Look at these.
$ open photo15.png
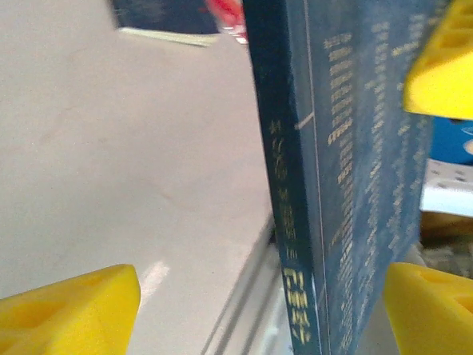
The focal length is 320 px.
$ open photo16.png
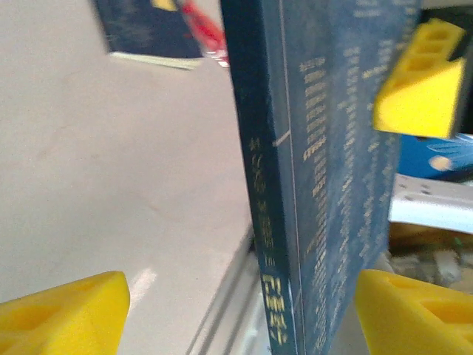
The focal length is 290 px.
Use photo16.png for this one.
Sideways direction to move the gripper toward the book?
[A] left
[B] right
[A] left
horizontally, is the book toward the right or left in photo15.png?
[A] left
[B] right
[A] left
